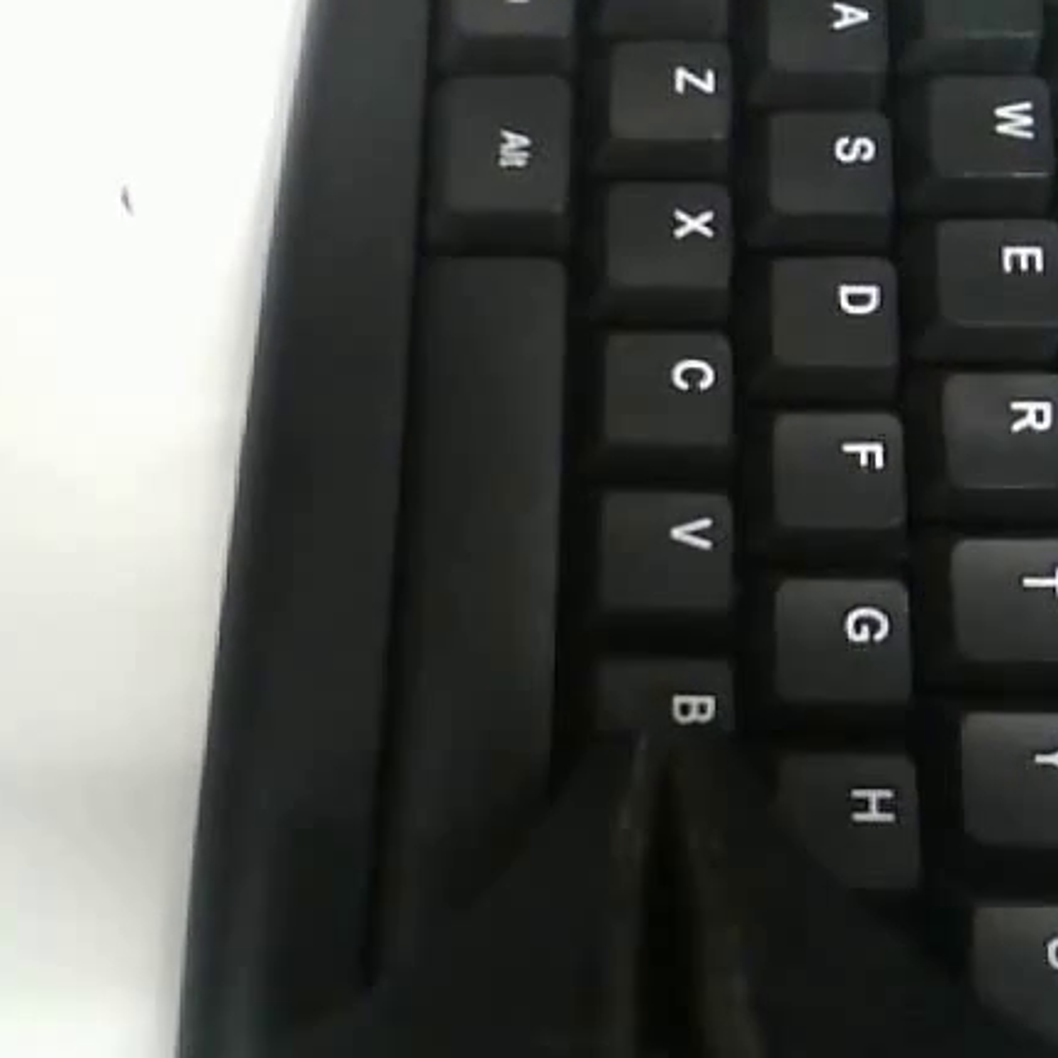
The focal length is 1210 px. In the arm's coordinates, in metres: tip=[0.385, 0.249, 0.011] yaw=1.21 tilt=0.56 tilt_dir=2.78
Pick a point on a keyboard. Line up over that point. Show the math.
Keyboard: at (891, 393)
Where the gripper would land: (661, 878)
Offset right in the image: about 0.026 m
Offset up in the image: about 0.054 m
Image right, in the arm's axes = (cos(yaw), sin(yaw)) = (cos(1.21), sin(1.21)) = (0.353, 0.936)
Image up, in the arm's axes = (-sin(yaw), cos(yaw)) = (-0.936, 0.353)
Move = offset right * image right + offset up * image up = 0.026 * (0.353, 0.936) + 0.054 * (-0.936, 0.353) = (-0.041, 0.043) m
Target = tip + move = (0.385, 0.249) + (-0.041, 0.043) = (0.344, 0.292) m
Length of the move = sqrt((-0.041)^2 + 0.043^2) = 0.059 m
Lined up to begin with (within 0.02 m)? 0.059 >= 0.02, so no
